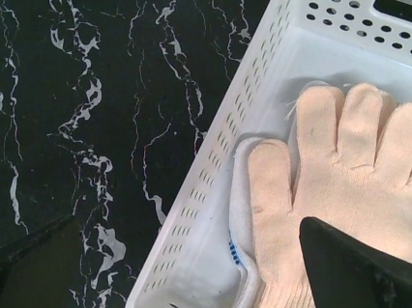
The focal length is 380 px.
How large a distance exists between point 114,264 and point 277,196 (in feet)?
0.524

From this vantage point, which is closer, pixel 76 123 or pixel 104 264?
pixel 104 264

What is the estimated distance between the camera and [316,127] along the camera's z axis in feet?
1.010

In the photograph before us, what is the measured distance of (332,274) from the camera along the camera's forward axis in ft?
0.373

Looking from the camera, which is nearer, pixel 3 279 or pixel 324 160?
pixel 3 279

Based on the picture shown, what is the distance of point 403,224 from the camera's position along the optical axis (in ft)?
0.922

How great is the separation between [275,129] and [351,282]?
244 mm

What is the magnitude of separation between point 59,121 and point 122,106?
0.066m

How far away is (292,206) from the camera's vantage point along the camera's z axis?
297mm

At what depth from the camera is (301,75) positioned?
0.344m

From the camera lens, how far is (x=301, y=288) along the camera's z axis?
281 mm

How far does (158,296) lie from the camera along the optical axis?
0.295 metres

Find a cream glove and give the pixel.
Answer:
(353, 184)

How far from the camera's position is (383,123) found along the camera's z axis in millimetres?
300

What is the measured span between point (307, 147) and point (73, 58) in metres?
0.245

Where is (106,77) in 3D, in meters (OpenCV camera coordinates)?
(-0.099, -0.075, 0.374)

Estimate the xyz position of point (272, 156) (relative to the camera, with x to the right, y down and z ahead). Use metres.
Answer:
(0.054, 0.002, 0.312)

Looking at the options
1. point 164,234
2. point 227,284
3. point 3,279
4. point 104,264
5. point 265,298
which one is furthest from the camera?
point 104,264
